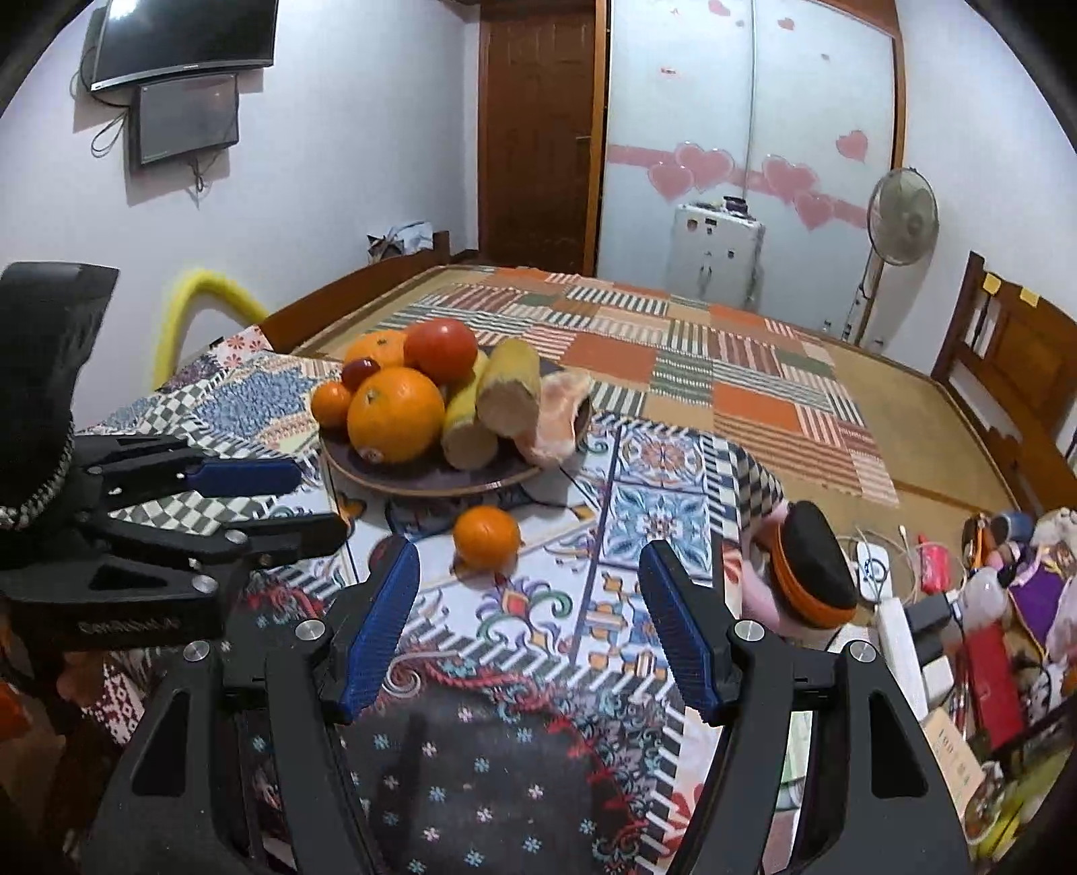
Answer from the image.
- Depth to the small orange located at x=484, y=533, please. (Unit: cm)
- 19.9 cm
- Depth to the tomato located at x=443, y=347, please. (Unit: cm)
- 26.0 cm
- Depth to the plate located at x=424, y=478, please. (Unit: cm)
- 24.9 cm
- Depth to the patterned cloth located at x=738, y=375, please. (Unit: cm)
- 79.6 cm
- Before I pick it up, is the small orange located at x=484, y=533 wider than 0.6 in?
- yes
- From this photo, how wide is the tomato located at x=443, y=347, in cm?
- 4.9 cm
